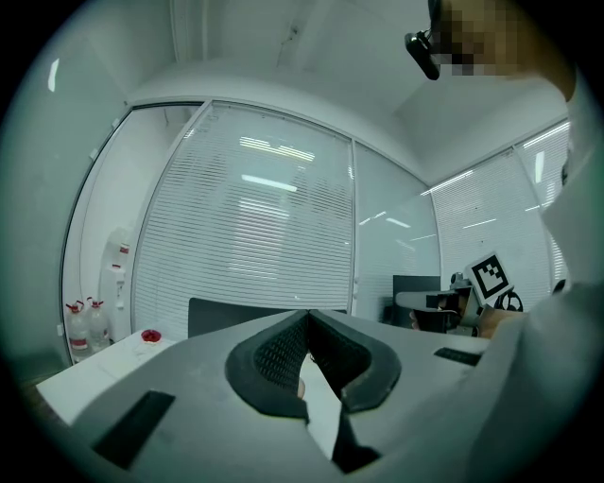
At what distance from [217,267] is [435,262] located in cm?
191.5

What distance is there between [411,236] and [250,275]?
1324 mm

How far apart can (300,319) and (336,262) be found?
74.9 cm

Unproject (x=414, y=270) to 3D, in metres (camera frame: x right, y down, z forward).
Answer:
(0.975, 0.256, 1.037)

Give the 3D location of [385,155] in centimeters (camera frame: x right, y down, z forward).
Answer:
(83.7, -87.0, 118.8)

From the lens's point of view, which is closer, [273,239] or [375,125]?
[273,239]

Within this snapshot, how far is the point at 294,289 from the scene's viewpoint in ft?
2.327

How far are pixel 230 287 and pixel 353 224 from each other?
0.809 m

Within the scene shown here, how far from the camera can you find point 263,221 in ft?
2.380

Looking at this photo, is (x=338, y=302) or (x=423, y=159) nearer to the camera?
(x=338, y=302)

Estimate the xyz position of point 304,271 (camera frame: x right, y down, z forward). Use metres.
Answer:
(0.015, 0.161, 0.745)

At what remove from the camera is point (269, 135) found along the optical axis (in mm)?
839

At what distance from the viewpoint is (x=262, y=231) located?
2.344 feet

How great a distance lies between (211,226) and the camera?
63.5 cm

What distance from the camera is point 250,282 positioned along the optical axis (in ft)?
2.134

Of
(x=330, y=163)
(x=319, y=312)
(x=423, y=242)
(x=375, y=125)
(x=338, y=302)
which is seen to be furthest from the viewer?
(x=375, y=125)

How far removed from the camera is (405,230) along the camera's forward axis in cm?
107.8

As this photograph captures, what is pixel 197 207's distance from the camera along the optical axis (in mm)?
625

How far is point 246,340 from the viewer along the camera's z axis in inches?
2.54

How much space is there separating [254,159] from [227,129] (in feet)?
1.114

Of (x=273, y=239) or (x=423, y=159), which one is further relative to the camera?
(x=423, y=159)

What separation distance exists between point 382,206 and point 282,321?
1.193 m

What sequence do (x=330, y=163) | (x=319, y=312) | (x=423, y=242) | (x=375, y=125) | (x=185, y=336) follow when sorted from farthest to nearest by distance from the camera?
(x=375, y=125) → (x=423, y=242) → (x=330, y=163) → (x=185, y=336) → (x=319, y=312)
